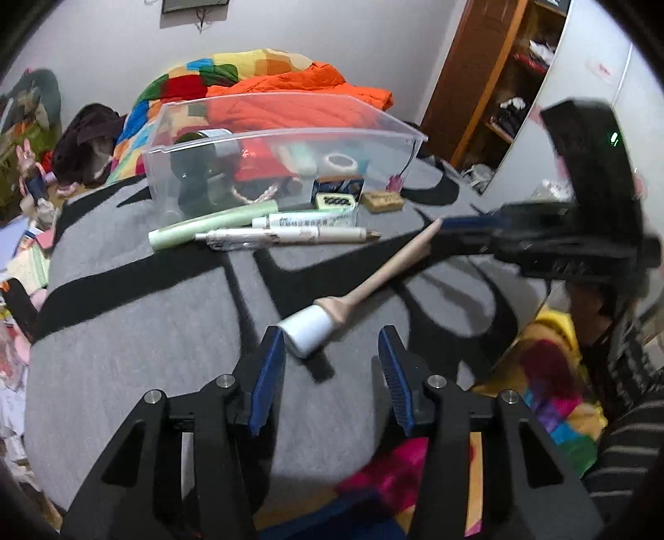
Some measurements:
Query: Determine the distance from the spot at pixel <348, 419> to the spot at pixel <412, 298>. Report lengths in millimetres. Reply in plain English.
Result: Straight line: 96 mm.
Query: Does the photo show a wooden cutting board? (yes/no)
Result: No
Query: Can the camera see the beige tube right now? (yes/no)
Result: Yes
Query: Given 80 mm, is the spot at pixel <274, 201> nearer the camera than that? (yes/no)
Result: No
